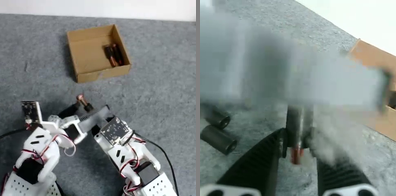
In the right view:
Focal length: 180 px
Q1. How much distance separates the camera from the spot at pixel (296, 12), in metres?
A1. 0.485 m

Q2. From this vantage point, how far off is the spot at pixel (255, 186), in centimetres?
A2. 7.9 cm

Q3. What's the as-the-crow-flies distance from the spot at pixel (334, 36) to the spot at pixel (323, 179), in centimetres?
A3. 40.8 cm

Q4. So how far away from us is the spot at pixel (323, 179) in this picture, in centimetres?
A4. 8.4 cm

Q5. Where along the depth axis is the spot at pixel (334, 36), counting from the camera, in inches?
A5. 17.3 in

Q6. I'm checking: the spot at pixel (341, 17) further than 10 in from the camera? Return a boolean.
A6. true

